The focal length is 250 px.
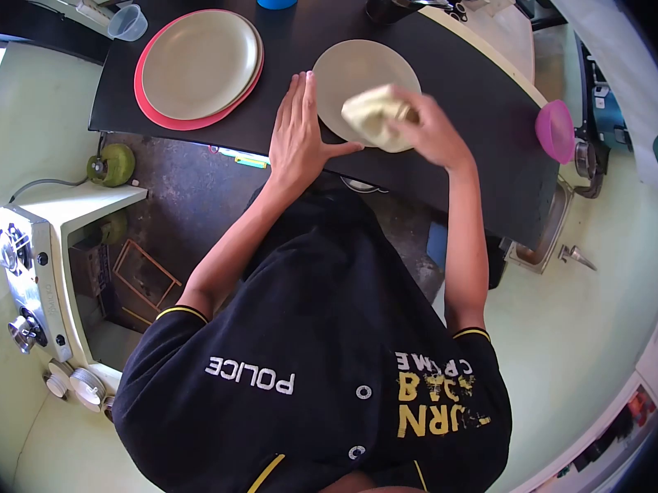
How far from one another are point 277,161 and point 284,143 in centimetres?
3.4

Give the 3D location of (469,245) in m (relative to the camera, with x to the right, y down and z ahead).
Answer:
(0.212, -0.002, 0.337)

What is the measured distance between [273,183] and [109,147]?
1309 millimetres

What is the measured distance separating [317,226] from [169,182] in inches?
52.02

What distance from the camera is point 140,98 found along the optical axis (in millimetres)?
265

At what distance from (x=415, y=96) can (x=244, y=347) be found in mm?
345

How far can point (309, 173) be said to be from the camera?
1.252ft

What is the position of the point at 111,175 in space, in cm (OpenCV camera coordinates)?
(-115.4, -38.6, 93.9)

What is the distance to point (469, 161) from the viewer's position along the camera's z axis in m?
0.288

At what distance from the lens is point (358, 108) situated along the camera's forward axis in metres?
0.288

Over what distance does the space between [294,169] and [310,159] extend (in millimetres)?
30

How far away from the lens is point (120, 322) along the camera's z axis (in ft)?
4.943

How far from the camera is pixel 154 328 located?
246 millimetres

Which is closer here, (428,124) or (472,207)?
(428,124)

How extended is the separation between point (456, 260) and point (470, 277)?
3.5cm

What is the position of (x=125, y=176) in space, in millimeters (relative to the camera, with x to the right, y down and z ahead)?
(-1147, -402, 1052)

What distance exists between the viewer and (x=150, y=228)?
53.33 inches

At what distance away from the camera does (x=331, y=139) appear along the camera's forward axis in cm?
38.0

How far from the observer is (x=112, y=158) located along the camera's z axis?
911mm
